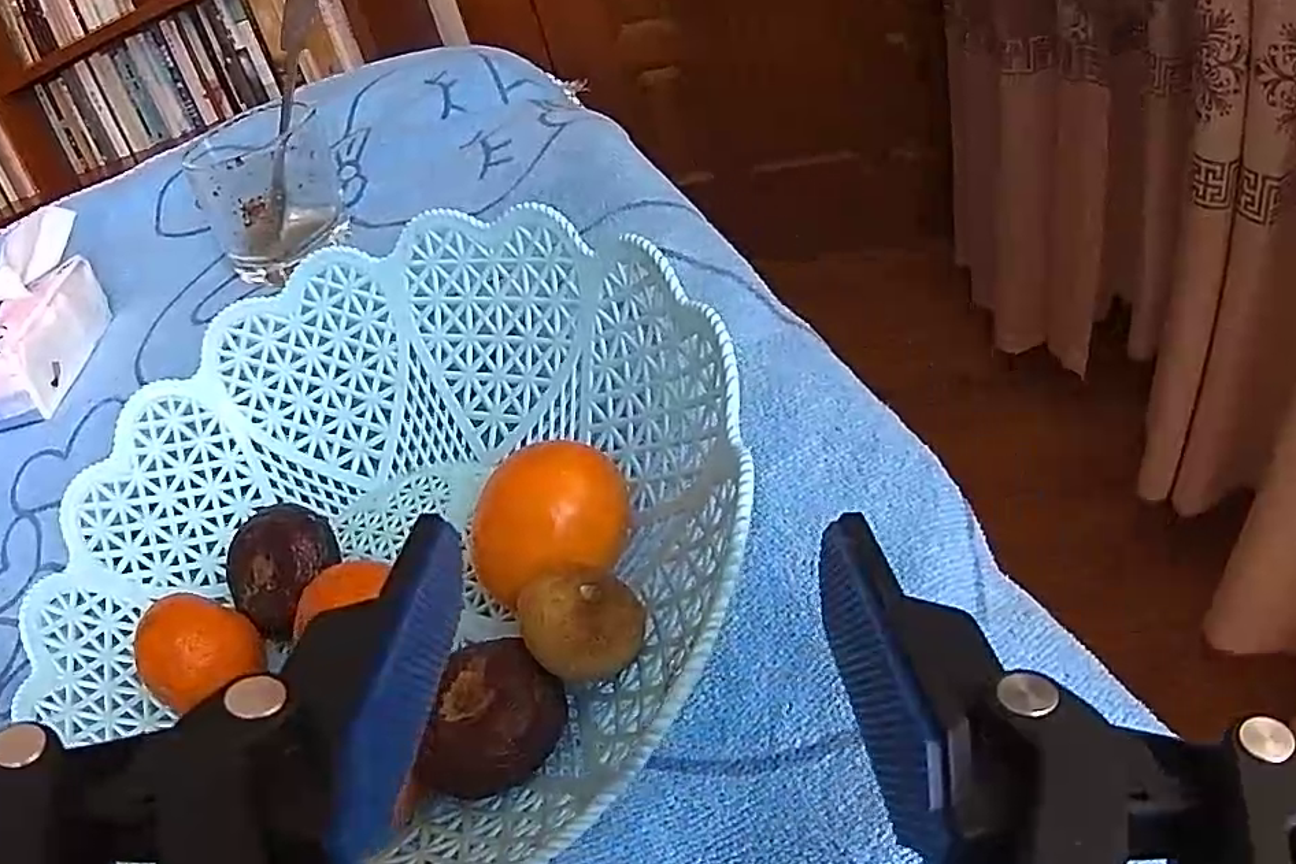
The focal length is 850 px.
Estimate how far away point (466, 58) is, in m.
0.52
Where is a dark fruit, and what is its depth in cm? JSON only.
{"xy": [492, 718], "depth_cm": 16.3}
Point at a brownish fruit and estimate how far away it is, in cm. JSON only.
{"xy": [581, 626], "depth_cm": 16.7}
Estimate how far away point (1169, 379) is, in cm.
79.4
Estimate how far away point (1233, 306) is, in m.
0.67
